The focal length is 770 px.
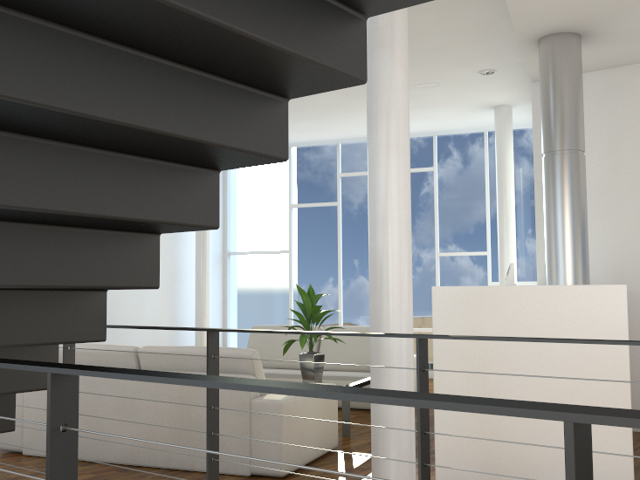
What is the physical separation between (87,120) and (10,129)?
0.20 m

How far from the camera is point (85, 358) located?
3.85 m

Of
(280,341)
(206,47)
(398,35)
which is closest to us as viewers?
(206,47)

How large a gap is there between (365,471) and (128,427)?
114 cm

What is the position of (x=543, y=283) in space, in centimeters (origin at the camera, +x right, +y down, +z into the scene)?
(143, 28, 505)

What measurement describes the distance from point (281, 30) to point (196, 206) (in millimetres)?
638

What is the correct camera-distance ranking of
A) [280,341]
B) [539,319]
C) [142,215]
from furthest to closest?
[280,341], [539,319], [142,215]

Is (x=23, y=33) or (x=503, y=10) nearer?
(x=23, y=33)

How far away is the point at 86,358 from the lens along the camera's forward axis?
3850 mm

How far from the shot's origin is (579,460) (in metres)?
0.64

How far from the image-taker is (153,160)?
1980 millimetres

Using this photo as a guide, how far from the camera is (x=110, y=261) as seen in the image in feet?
7.08

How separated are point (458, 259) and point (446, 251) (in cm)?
14

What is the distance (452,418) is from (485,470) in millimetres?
239

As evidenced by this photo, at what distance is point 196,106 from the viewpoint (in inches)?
69.6

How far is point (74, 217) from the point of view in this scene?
1.83 metres

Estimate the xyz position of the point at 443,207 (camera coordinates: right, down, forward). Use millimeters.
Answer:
(1221, -326, 7789)

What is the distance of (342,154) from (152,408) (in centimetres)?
495

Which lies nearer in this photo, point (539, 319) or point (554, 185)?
point (539, 319)

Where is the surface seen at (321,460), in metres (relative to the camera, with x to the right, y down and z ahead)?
(0.01, 1.08, 3.81)

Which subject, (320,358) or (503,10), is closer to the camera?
(503,10)

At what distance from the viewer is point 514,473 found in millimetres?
3142

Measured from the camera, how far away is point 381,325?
263 centimetres
